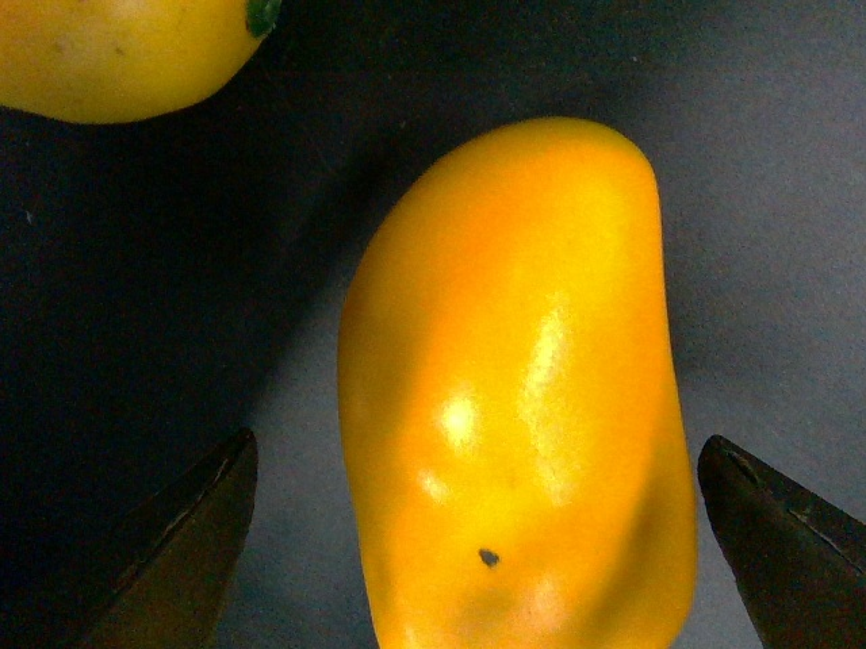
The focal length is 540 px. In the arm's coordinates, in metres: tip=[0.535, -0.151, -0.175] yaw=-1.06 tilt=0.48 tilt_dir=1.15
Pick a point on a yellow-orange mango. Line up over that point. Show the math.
Yellow-orange mango: at (520, 394)
Spot straight below the gripper: (475, 451)
Error right in the image ≈ 0.011 m
Error up in the image ≈ 0.017 m
Image right, in the arm's axes = (cos(yaw), sin(yaw)) = (cos(-1.06), sin(-1.06)) = (0.489, -0.872)
Image up, in the arm's axes = (-sin(yaw), cos(yaw)) = (0.872, 0.489)
Move = error right · image right + error up · image up = 0.011 · (0.489, -0.872) + 0.017 · (0.872, 0.489) = (0.020, -0.001) m
Target = tip + move = (0.535, -0.151) + (0.020, -0.001) = (0.555, -0.152) m
Length of the move = √(0.020² + (-0.001)²) = 0.02002 m
Lined up before the move (within 0.02 m)? 0.02002 ≥ 0.02, so no
